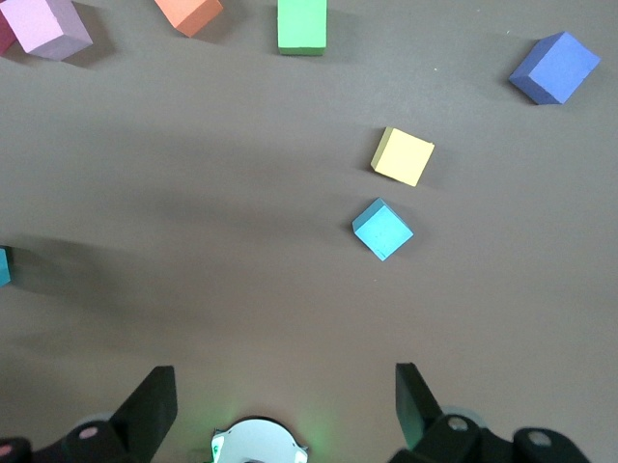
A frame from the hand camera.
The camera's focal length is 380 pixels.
the green block @ <301, 19> distance to camera (mm):
454
the green block @ <301, 19> side-to-side offset (mm; use signs: + is right):
2
